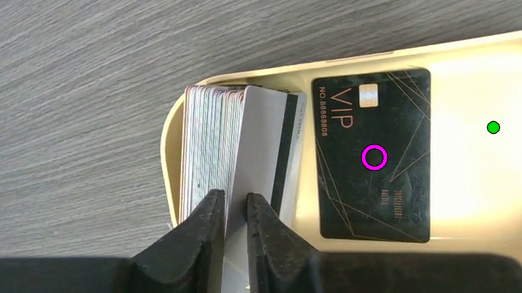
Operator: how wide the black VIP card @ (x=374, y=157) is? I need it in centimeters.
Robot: 5
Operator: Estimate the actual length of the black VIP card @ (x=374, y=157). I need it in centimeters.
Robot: 8
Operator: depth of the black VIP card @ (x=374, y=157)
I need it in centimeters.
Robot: 17
